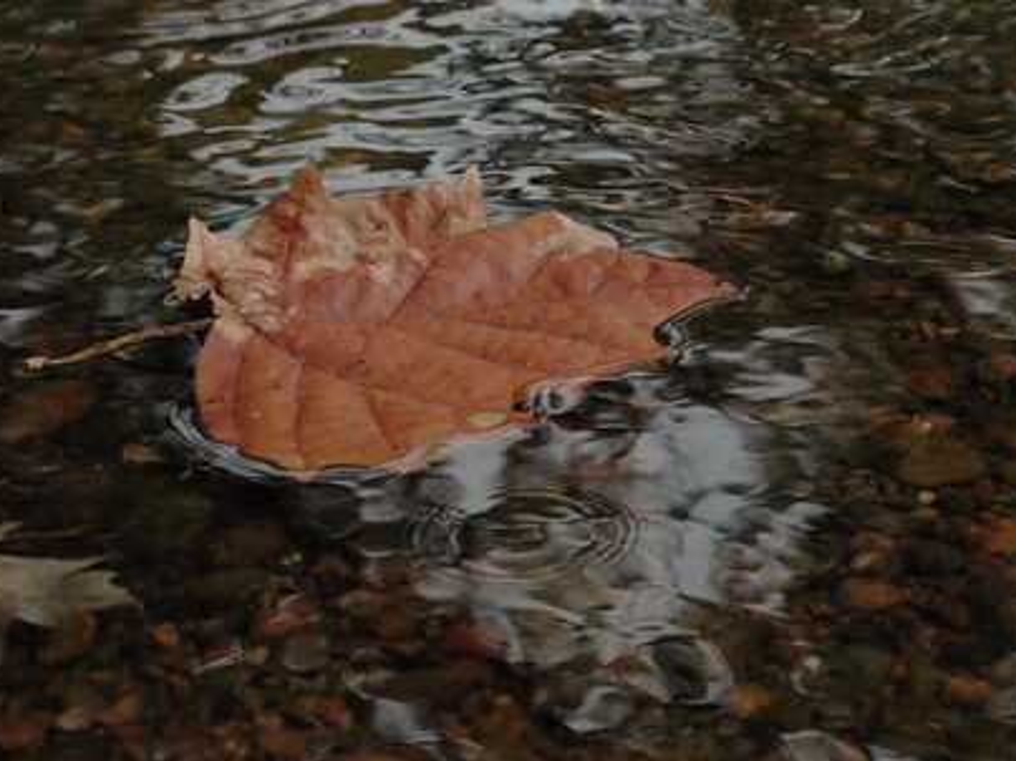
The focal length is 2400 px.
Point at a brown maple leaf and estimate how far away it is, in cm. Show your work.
Pixel: (412, 318)
Edges: (205, 349), (724, 288)
Apparent span = √((724 − 205)² + (349 − 288)²) = 523 px
Actual span ≈ 14.6 cm
Depth = focal length × actual span ÷ apparent span = 2400 × 14.6 ÷ 523 = 67.0 cm
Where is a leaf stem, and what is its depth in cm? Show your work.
Pixel: (114, 346)
Edges: (23, 369), (210, 321)
Apparent span = √((210 − 23)² + (369 − 321)²) = 193 px
Actual span ≈ 5.4 cm
Depth = focal length × actual span ÷ apparent span = 2400 × 5.4 ÷ 193 = 67.2 cm
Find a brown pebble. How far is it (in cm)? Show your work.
Pixel: (941, 462)
Edges: (898, 464), (984, 462)
Apparent span = √((984 − 898)² + (464 − 462)²) = 86 px
Actual span ≈ 2.2 cm
Depth = focal length × actual span ÷ apparent span = 2400 × 2.2 ÷ 86 = 61.4 cm
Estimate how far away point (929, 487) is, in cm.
61.7
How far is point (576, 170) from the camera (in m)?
0.801
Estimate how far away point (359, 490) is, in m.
0.616
